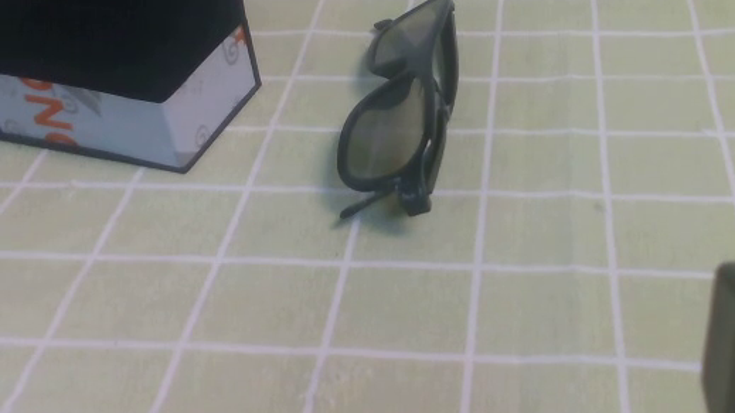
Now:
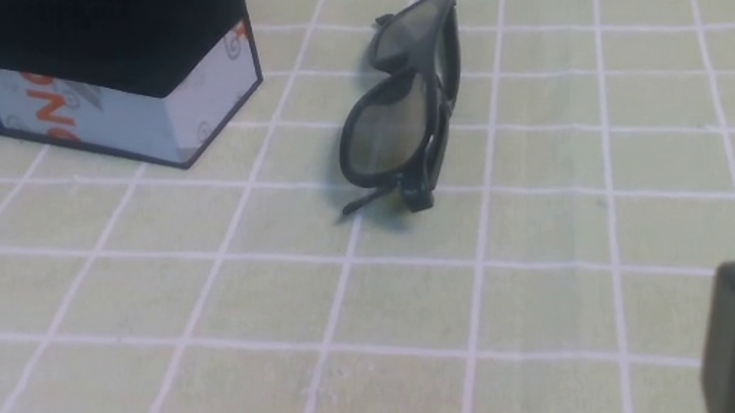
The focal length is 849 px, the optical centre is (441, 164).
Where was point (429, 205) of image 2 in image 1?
[427, 209]
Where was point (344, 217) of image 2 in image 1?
[342, 220]
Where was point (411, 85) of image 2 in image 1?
[409, 90]
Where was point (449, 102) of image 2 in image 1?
[447, 107]
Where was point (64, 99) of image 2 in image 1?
[62, 104]
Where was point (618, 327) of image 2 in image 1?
[615, 331]
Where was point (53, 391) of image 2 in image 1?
[50, 395]
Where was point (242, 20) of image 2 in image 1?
[241, 26]
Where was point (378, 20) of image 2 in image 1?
[377, 25]
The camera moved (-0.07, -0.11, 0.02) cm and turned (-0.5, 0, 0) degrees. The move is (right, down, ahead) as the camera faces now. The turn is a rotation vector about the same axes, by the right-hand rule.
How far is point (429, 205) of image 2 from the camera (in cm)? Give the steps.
Same point in image 1: (427, 209)
Lens distortion: small
Corrected for the turn = (427, 209) rotated by (0.5, 0, 0) degrees = (427, 202)
Disparity in y = 202 - 205 = -3 px, too small to triangulate
Depth ≈ 32.7 cm
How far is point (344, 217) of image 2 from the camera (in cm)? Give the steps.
Same point in image 1: (342, 220)
Lens distortion: small
Corrected for the turn = (342, 220) rotated by (0.5, 0, 0) degrees = (342, 213)
Disparity in y = 213 - 217 = -4 px, too small to triangulate
Depth ≈ 33.5 cm
